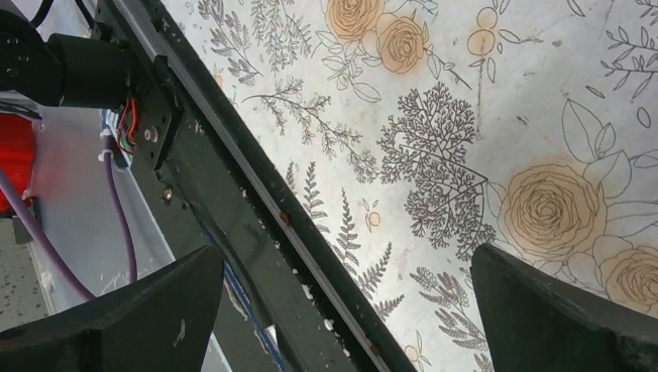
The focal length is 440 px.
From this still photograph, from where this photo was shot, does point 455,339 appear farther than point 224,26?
No

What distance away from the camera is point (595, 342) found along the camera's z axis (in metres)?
0.072

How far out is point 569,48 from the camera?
16.3 cm

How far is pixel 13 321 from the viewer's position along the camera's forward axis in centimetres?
195.3

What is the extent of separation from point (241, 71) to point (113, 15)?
0.222m

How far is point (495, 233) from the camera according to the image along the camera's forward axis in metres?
0.188

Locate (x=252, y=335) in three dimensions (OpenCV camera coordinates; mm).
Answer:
(-55, 109, 318)

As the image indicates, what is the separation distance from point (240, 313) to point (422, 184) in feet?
0.605

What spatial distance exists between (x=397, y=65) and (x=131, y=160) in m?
0.335

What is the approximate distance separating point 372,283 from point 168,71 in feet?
0.889

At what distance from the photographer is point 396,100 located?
0.221 meters

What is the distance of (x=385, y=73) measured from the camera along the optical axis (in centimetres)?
22.6

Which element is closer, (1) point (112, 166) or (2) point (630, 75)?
(2) point (630, 75)

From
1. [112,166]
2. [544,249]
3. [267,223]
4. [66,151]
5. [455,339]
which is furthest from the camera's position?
[66,151]

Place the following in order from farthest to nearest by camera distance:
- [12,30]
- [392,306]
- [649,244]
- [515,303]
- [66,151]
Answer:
[66,151] > [12,30] > [392,306] > [649,244] > [515,303]

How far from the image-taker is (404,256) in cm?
22.3

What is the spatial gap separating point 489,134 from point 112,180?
418 mm

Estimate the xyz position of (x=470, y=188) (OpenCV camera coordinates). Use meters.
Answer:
(0.064, 0.001, 0.195)

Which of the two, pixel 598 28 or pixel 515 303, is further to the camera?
pixel 598 28

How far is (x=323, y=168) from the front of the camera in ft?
0.857

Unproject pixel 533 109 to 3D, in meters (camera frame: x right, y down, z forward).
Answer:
(0.083, -0.031, 0.174)

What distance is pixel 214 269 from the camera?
0.462 ft

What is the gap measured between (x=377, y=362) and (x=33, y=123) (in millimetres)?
721
